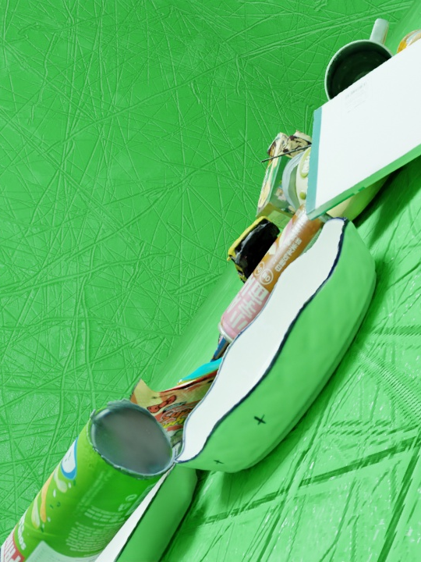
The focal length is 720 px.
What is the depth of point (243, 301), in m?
0.845
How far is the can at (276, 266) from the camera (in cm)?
67.3
